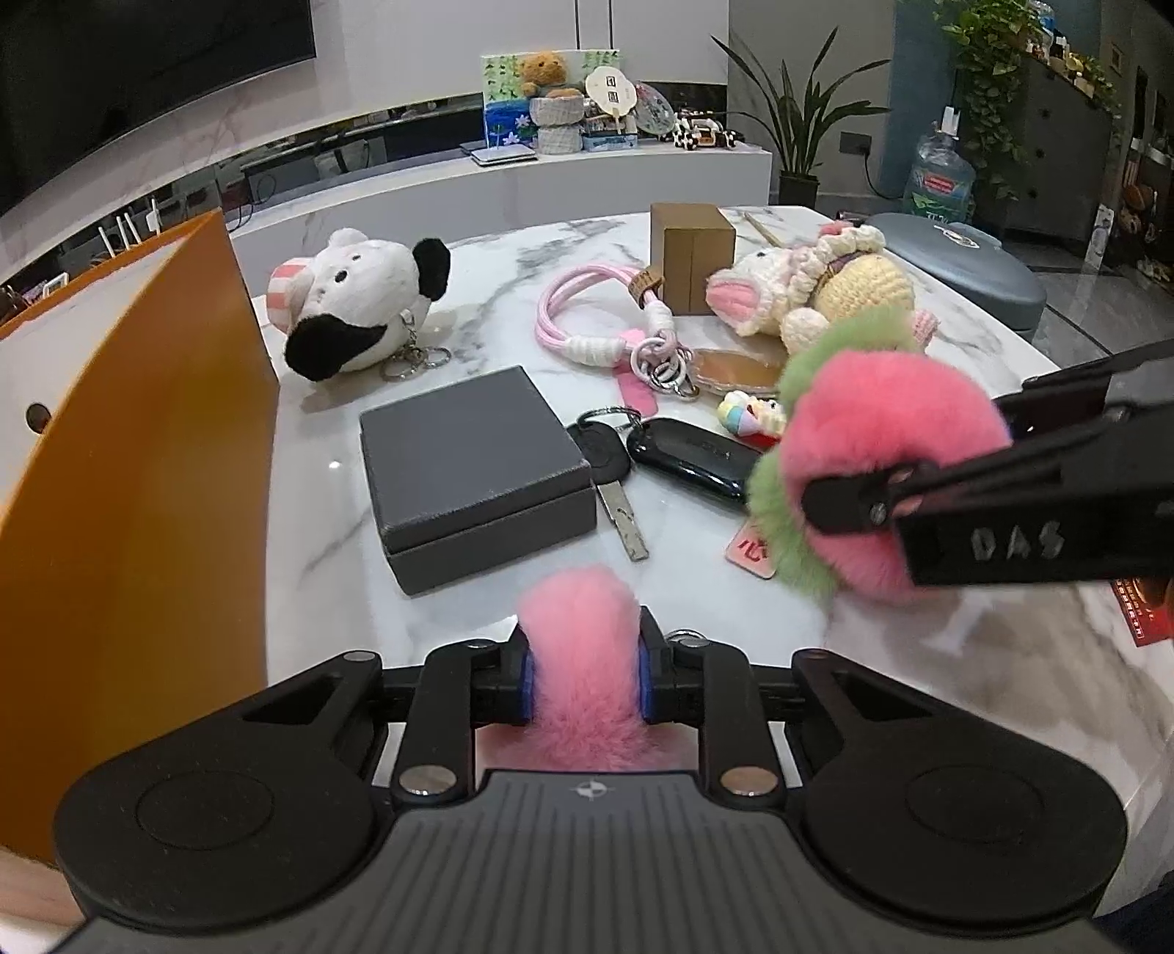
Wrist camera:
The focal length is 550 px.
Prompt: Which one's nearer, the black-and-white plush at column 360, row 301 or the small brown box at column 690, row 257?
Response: black-and-white plush

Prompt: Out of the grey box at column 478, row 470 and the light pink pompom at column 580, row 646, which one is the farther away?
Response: grey box

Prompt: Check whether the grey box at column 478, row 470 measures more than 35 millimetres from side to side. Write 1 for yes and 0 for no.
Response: 1

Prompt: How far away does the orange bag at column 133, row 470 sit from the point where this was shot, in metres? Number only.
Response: 0.105

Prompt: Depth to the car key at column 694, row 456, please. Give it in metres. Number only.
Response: 0.212

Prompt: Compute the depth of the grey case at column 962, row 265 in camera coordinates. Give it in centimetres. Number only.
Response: 44.5

